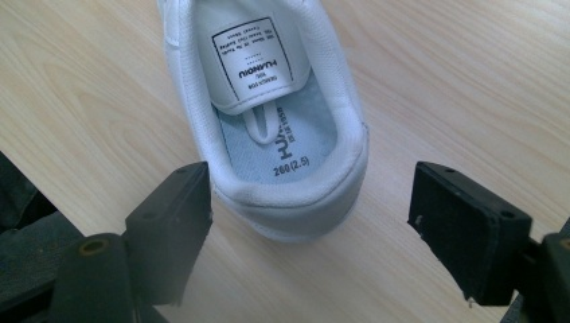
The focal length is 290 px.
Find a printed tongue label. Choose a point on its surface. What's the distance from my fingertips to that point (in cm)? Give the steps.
Where the fingertips would meet: at (307, 178), depth ≈ 11.2 cm
Printed tongue label: at (254, 61), depth ≈ 15.7 cm
Ahead = object depth - fingertip depth = 15.7 - 11.2 = 4.5 cm
Right of the fingertips ≈ -2.5 cm
Down from the fingertips ≈ -6.0 cm
Distance = √(ahead² + right² + down²) = √(4.5² + (-2.5)² + (-6.0)²) = 7.9 cm
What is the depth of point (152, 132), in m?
0.223
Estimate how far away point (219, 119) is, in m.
0.181
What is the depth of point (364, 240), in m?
0.202
